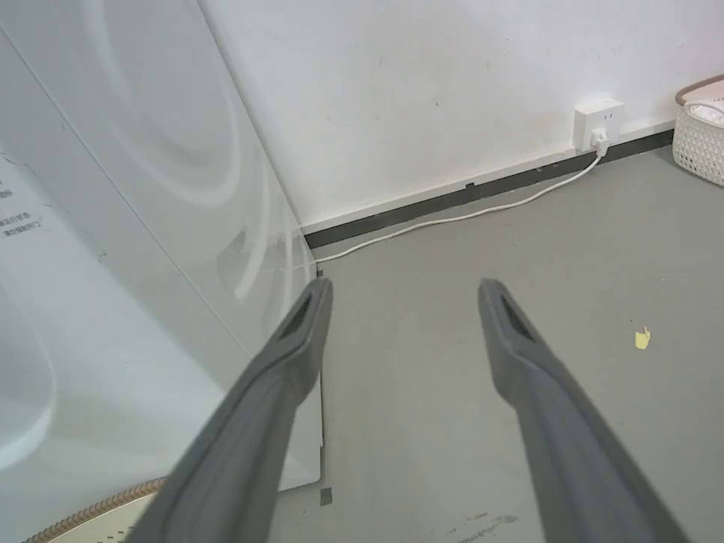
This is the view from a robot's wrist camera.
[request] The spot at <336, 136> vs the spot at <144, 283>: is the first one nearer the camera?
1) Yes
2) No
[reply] 2)
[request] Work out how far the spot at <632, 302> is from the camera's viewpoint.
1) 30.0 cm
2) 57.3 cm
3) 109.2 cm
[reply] 2)
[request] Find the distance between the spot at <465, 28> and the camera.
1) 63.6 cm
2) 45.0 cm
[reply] 1)
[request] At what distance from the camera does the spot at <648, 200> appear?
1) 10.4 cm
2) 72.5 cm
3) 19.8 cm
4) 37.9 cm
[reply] 2)
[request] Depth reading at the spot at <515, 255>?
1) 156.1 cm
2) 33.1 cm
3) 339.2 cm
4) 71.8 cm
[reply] 4)
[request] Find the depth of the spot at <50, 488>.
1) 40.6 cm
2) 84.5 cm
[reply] 1)
